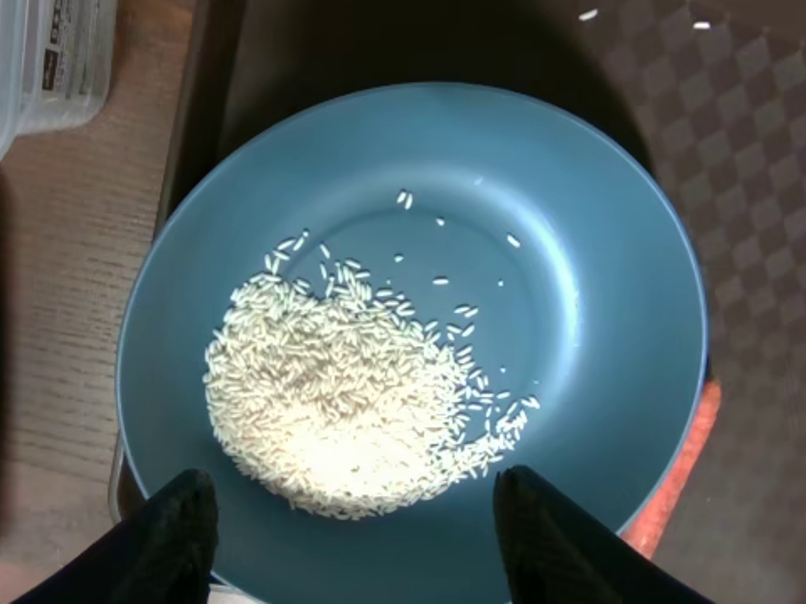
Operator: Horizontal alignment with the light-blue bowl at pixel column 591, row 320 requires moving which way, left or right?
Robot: For the light-blue bowl at pixel column 591, row 320, it's right.
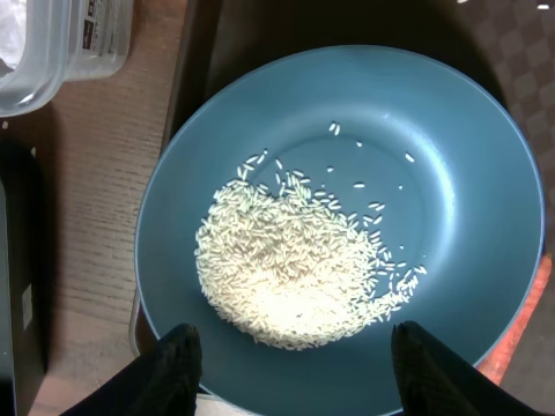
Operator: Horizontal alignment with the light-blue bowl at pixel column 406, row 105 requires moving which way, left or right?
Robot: For the light-blue bowl at pixel column 406, row 105, it's right.
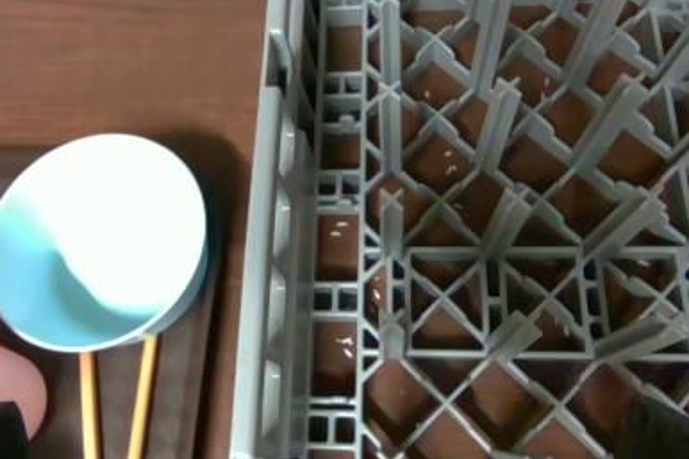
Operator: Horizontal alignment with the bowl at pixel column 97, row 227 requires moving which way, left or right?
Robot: For the bowl at pixel column 97, row 227, it's left.
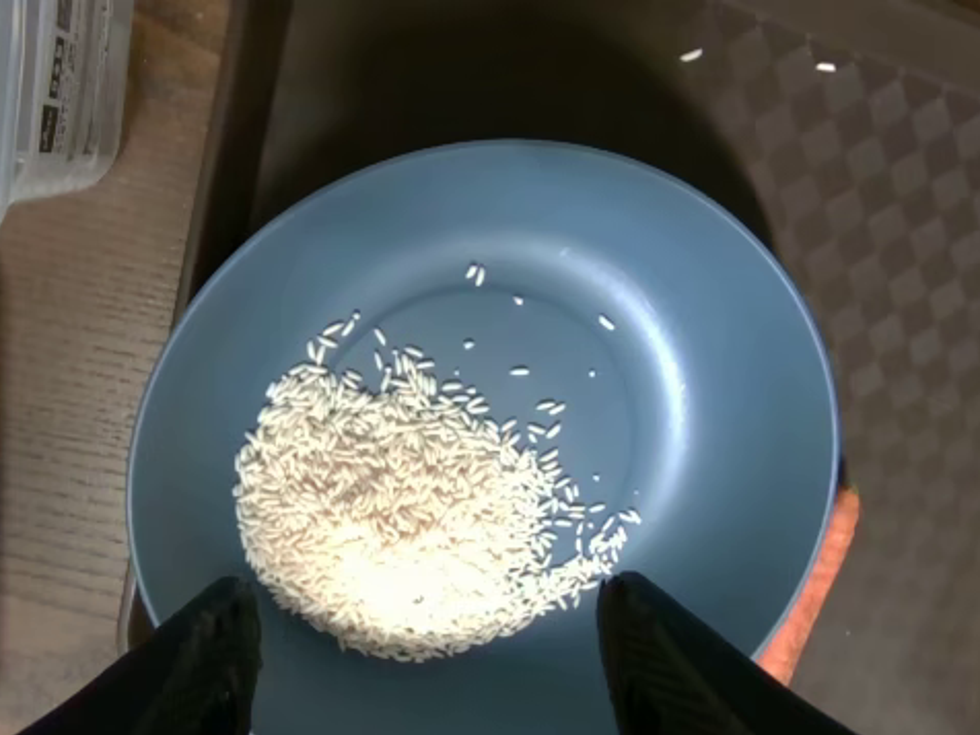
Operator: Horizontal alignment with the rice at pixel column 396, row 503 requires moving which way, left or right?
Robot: For the rice at pixel column 396, row 503, it's left.
